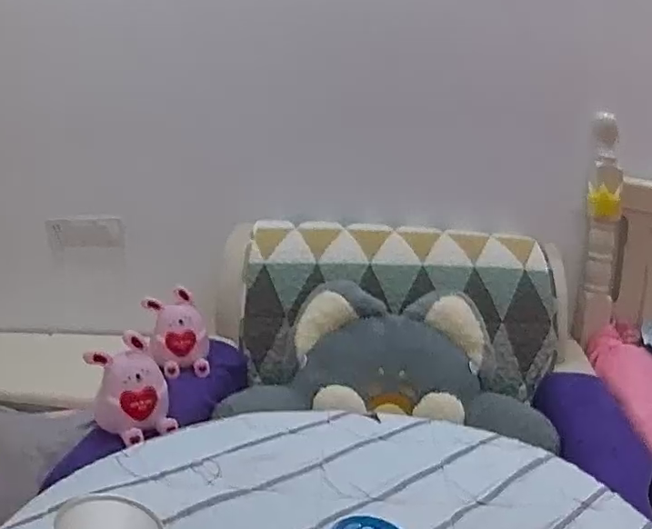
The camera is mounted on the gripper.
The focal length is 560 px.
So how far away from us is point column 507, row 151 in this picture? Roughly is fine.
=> around 124 cm
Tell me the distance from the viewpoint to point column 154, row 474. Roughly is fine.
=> around 44 cm
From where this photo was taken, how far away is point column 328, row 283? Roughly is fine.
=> around 113 cm
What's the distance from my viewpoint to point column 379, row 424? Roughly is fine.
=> around 55 cm
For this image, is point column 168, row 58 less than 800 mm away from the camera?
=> no
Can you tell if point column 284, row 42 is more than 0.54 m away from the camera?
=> yes
